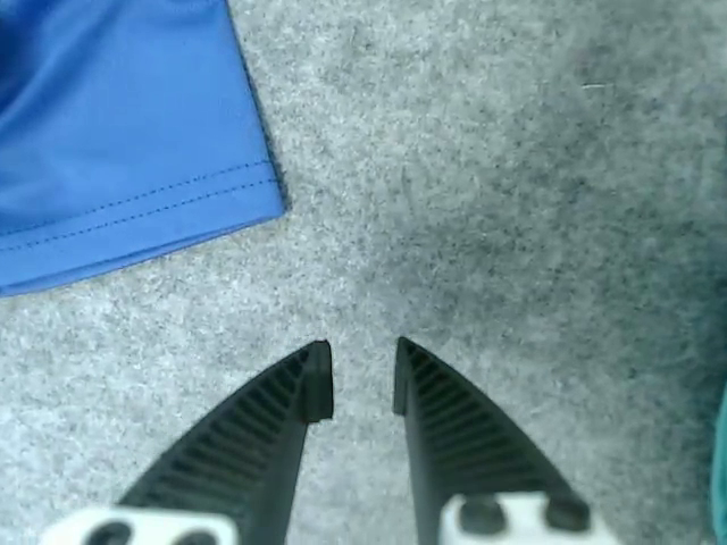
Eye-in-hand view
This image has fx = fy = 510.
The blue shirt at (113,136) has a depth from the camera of 0.157 m.
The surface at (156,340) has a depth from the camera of 0.170 m.
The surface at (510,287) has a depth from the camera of 0.160 m.
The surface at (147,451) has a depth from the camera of 0.176 m.
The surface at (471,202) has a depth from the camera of 0.156 m.
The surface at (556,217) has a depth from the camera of 0.156 m.
